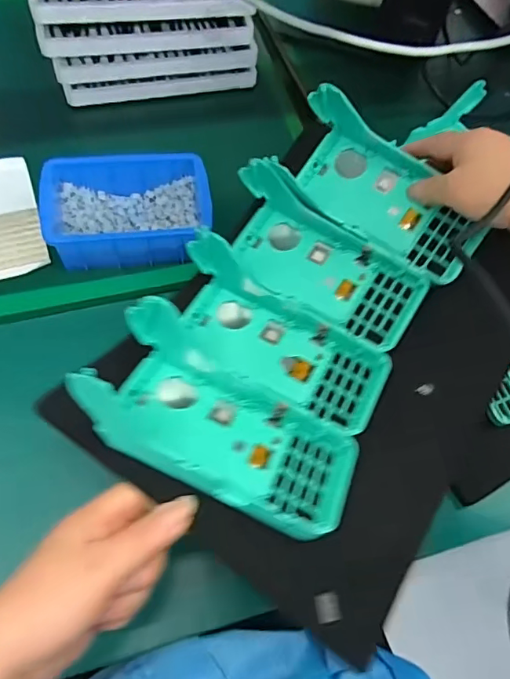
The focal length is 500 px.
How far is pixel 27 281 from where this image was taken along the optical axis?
1.537ft

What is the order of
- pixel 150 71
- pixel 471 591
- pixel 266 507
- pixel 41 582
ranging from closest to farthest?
pixel 41 582 → pixel 266 507 → pixel 150 71 → pixel 471 591

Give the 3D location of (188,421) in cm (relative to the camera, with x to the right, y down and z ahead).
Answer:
(-4.4, 5.4, 32.8)

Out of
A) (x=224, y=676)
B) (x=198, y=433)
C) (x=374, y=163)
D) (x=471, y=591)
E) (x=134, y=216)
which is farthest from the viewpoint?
(x=471, y=591)

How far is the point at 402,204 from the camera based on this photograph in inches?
16.16

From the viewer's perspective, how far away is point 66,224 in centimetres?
46.8

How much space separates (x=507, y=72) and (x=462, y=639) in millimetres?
863

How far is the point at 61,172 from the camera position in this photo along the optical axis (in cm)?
47.6

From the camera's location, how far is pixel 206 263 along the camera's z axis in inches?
15.30

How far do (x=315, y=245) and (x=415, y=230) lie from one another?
82mm

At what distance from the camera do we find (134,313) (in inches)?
12.82

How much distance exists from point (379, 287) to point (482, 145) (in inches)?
4.84

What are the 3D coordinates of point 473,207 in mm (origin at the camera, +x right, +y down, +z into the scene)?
(147, -89, 335)

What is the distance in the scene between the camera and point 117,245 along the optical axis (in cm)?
44.9

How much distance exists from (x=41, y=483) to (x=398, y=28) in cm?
66.7

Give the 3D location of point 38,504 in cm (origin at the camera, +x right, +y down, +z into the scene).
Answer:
(-18.8, 14.4, 43.4)

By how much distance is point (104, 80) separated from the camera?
56.5 centimetres

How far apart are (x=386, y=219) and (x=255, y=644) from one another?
1.152 ft

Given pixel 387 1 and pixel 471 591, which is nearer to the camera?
pixel 387 1

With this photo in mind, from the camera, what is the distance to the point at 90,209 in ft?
1.600

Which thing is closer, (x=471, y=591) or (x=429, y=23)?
(x=429, y=23)

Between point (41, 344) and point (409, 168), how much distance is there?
1.161ft

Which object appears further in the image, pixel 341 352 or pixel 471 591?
pixel 471 591
